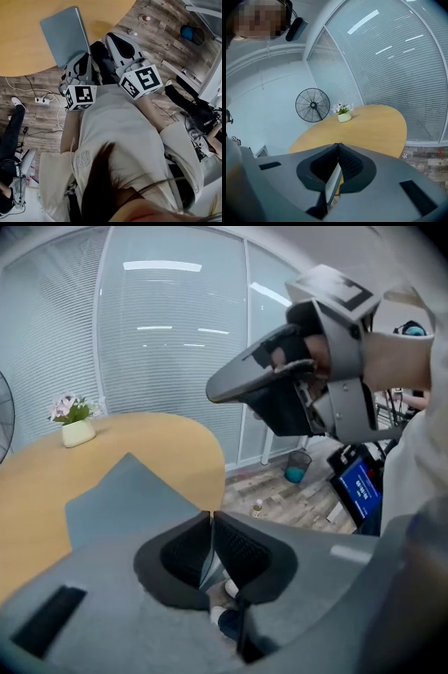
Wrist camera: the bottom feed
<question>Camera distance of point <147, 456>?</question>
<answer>About 11.0 in.</answer>
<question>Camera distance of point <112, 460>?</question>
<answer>About 9.9 in.</answer>
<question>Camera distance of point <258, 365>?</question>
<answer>About 3.8 in.</answer>
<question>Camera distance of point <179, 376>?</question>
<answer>About 32.0 in.</answer>
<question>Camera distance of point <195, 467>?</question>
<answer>About 10.2 in.</answer>
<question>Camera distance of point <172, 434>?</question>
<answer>About 15.6 in.</answer>
